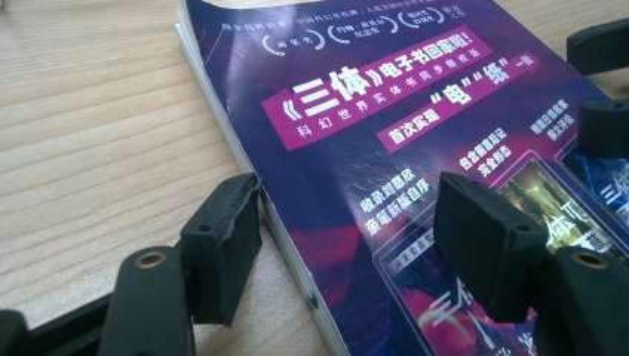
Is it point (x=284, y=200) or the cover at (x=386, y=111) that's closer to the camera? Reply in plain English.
Between point (x=284, y=200) and the cover at (x=386, y=111), the one more in the foreground is point (x=284, y=200).

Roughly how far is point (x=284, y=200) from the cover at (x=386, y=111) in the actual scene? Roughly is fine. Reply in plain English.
The cover at (x=386, y=111) lies at a distance from point (x=284, y=200) of about 6 centimeters.

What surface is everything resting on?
A light wood-grain tabletop

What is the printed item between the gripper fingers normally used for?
It is normally used for reading.

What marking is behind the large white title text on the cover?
There is a bright magenta-purple banner behind the white text.

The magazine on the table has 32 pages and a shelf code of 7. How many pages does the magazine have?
32 pages

